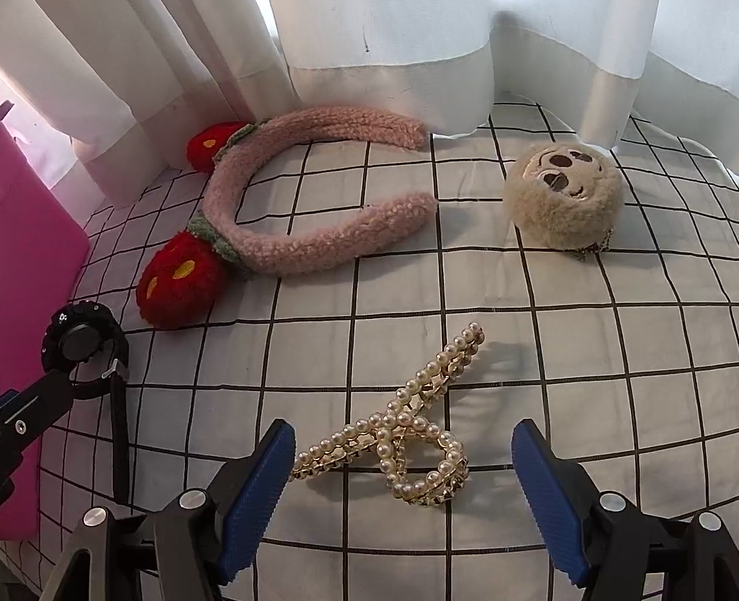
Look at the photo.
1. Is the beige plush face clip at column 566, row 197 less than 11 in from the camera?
yes
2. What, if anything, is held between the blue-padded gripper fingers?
Nothing, the gripper is open
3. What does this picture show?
It shows a robot gripper's view of hair accessories and a small plush face laid out on a grid-patterned cloth.
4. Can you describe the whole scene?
A white cloth with a black grid pattern covers a surface in front of pale curtains. On it are a fuzzy pink headband with red plush decorations, a round beige plush with a face, and a gold, pearl-beaded hair clip. A bright pink object and some black items are at the left, and two blue-padded gripper fingers reach in from the bottom.
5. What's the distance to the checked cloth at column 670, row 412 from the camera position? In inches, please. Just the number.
5.1
